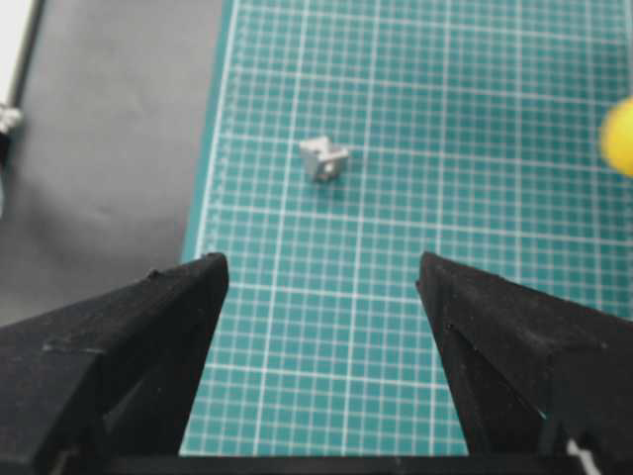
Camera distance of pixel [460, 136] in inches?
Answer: 16.4
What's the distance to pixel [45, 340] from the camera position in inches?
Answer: 3.3
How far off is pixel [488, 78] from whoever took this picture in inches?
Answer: 16.9
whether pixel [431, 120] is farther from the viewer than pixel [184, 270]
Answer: Yes.
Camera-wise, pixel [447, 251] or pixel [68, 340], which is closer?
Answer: pixel [68, 340]
